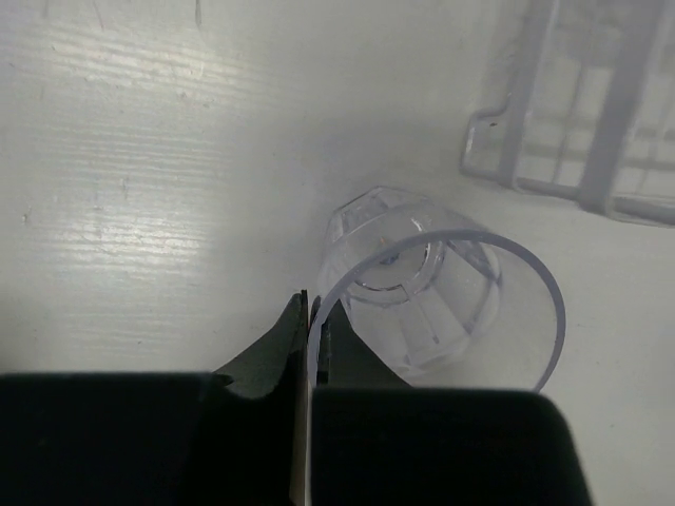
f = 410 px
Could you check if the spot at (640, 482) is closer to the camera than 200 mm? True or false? False.
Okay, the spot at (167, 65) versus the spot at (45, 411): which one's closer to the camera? spot at (45, 411)
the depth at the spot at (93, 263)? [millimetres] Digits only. 219
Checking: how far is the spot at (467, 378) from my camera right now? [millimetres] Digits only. 289
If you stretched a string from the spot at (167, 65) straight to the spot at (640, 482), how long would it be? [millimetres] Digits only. 482
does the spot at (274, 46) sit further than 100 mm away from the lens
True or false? True.
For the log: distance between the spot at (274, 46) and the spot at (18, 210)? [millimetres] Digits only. 152
